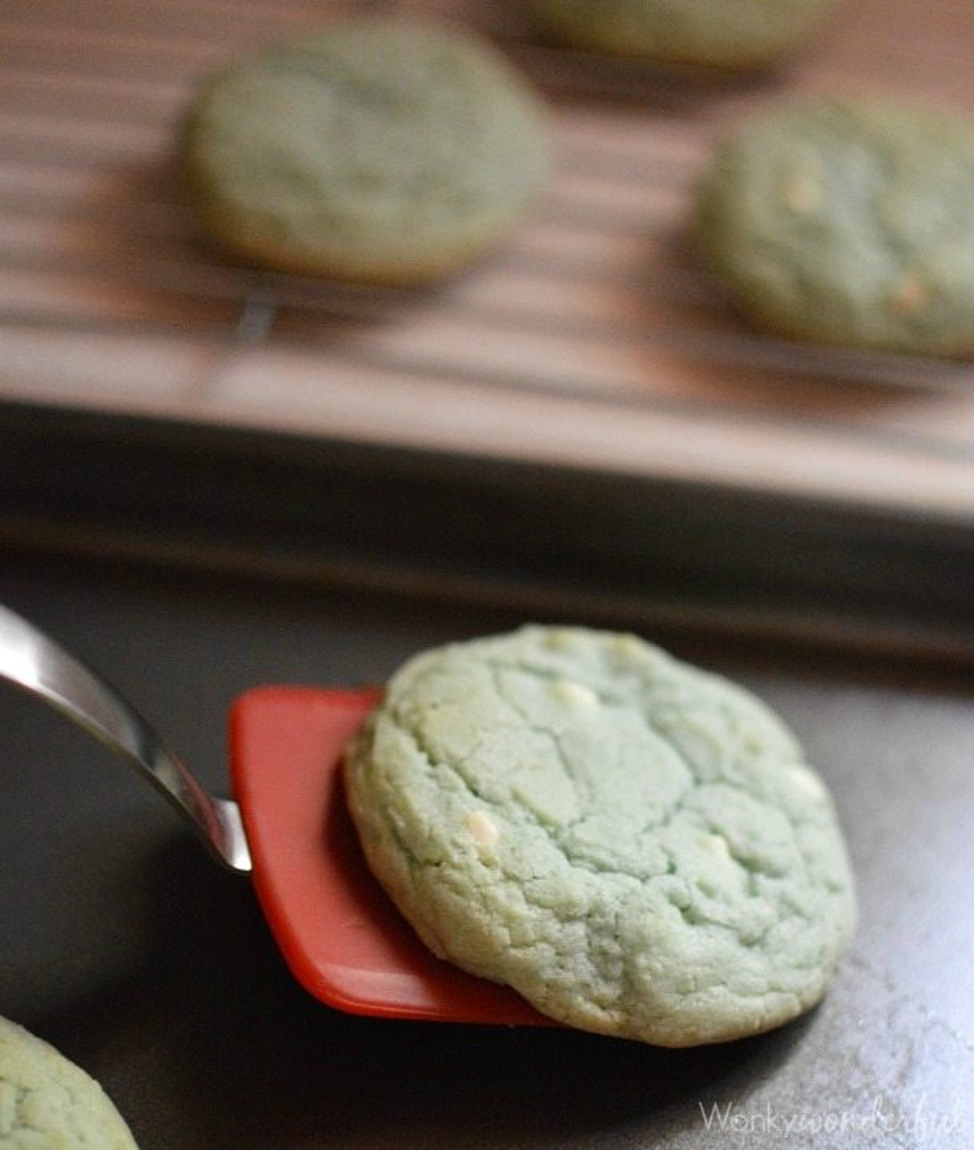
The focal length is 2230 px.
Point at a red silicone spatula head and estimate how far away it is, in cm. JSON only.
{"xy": [336, 869], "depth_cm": 32.5}
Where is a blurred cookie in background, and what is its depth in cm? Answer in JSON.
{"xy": [364, 150], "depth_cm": 43.0}
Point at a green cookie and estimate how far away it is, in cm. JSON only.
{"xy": [604, 832], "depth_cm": 32.4}
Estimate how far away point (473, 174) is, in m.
0.43
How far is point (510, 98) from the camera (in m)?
0.45
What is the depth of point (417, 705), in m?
0.33
